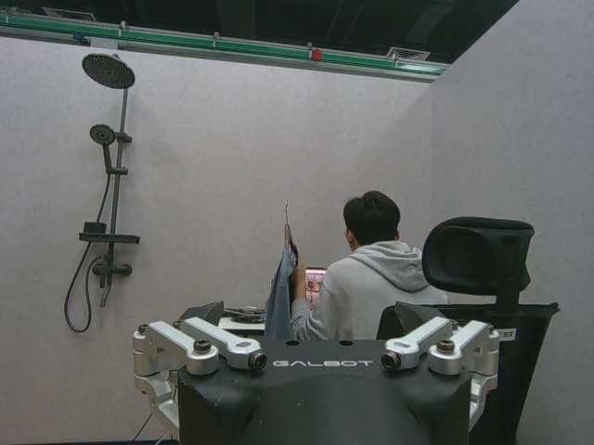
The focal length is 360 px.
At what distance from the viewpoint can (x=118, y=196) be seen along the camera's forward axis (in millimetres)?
1940

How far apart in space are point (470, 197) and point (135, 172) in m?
1.752

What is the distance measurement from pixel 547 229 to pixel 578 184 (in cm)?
19.6

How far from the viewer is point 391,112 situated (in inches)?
86.28

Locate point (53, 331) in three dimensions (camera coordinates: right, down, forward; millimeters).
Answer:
(-1223, 545, 1834)

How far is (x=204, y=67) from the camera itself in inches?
80.94

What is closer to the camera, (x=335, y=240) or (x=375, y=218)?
(x=375, y=218)

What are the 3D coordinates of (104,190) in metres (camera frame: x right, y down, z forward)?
(-1.009, -0.183, 1.930)

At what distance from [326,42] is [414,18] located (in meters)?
1.083

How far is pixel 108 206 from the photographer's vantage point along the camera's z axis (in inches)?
75.82

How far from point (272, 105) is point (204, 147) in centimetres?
46.1

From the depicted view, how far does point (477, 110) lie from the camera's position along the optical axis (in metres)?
1.777

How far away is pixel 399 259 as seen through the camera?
1.047 metres

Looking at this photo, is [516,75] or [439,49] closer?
[516,75]

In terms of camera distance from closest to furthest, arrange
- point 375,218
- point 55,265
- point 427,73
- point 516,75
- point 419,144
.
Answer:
1. point 375,218
2. point 516,75
3. point 55,265
4. point 419,144
5. point 427,73

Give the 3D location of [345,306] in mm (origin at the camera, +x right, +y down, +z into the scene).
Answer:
(147, 230, 1026)

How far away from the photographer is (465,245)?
735mm

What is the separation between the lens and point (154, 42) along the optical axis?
3584 millimetres

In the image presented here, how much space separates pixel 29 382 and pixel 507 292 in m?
2.155

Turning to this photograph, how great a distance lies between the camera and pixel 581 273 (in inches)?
46.70

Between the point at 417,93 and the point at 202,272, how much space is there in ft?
5.449

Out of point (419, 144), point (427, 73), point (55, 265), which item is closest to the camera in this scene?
point (55, 265)

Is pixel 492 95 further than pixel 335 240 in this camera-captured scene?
No
